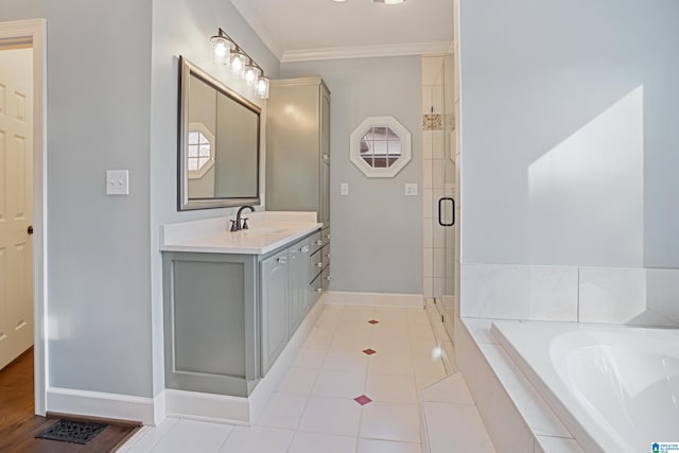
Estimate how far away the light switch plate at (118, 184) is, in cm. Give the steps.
Opposite edges: (117, 169), (117, 195)
Real size ≈ 12.2 cm
Apparent size = 195 - 169 = 26 px
Focal length ≈ 350 px
Depth = focal length × real size / apparent size = 350 × 12.2 / 26 = 164.2 cm
